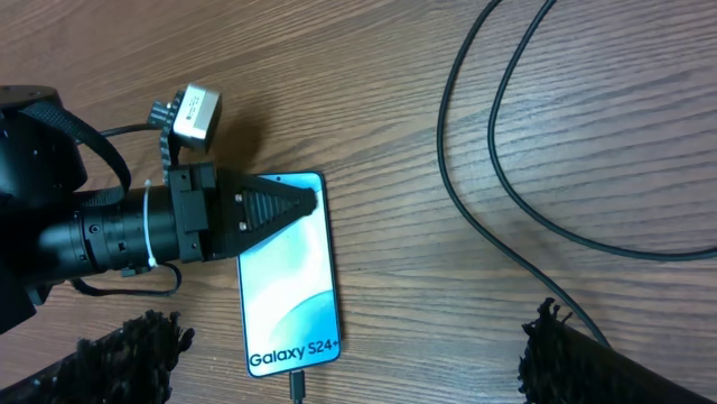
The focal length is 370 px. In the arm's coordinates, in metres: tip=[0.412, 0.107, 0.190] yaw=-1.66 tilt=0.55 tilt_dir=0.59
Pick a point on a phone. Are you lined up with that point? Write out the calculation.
Phone: at (285, 267)
Spot straight below the gripper: (448, 242)
Gap right in the picture ≈ -0.131 m
Gap up in the picture ≈ -0.025 m
Picture right, in the arm's axes = (cos(yaw), sin(yaw)) = (cos(-1.66), sin(-1.66)) = (-0.089, -0.996)
Picture up, in the arm's axes = (-sin(yaw), cos(yaw)) = (0.996, -0.089)
Move = gap right × picture right + gap up × picture up = -0.131 × (-0.089, -0.996) + (-0.025) × (0.996, -0.089) = (-0.013, 0.133) m
New position = tip + move = (0.412, 0.107) + (-0.013, 0.133) = (0.399, 0.240) m
Length of the move = √((-0.013)² + 0.133²) = 0.134 m
Lined up (within 0.02 m)? 0.134 ≥ 0.02, so no
